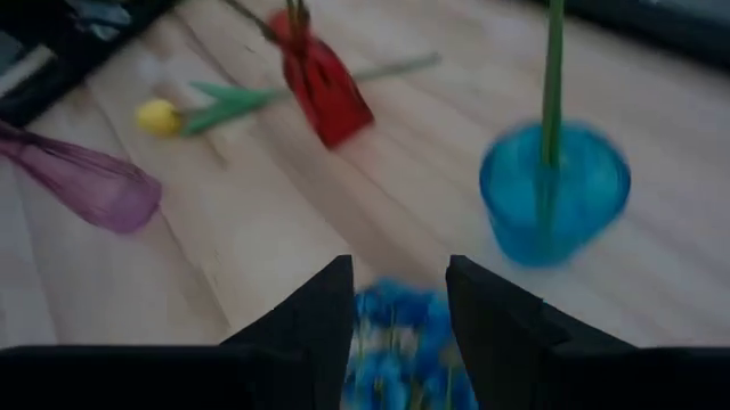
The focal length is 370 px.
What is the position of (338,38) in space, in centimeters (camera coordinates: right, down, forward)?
(-3.2, -18.1, 39.7)

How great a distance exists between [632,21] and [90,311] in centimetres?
52.4

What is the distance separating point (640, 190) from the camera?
0.243m

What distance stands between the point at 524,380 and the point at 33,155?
1.241ft

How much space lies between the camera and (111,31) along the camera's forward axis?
1.666ft

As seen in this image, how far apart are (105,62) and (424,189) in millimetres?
512

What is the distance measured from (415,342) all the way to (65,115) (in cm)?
54.6

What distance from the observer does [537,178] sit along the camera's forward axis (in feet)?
0.601

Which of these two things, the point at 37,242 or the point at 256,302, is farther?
the point at 37,242

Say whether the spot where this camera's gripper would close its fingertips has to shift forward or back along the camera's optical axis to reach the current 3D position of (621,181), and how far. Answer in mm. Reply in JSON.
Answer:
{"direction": "forward", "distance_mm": 65}

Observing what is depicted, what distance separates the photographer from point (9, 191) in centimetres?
44.9

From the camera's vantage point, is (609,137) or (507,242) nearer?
(507,242)

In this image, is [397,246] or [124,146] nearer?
[397,246]

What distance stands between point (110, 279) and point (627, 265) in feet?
1.380

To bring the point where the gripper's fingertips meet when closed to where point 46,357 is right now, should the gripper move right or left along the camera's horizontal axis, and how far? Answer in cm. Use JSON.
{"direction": "left", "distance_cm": 4.1}

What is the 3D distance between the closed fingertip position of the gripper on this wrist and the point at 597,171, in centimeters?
12.4

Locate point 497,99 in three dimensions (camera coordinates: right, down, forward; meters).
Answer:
(0.108, -0.089, 0.306)

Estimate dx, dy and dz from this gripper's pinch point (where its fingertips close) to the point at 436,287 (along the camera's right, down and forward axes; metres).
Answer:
(0.036, 0.038, 0.146)

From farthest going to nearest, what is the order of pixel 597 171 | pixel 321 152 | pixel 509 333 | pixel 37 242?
pixel 37 242
pixel 321 152
pixel 597 171
pixel 509 333

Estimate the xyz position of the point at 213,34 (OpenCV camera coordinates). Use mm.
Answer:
(-197, -219, 469)

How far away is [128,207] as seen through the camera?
352 mm

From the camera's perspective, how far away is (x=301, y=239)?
11.89 inches

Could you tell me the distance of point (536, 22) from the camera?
329mm

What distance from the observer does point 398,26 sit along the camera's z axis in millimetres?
378

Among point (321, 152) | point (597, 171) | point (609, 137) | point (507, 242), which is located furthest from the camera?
point (321, 152)

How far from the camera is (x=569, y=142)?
0.590ft

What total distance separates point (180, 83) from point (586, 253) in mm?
458
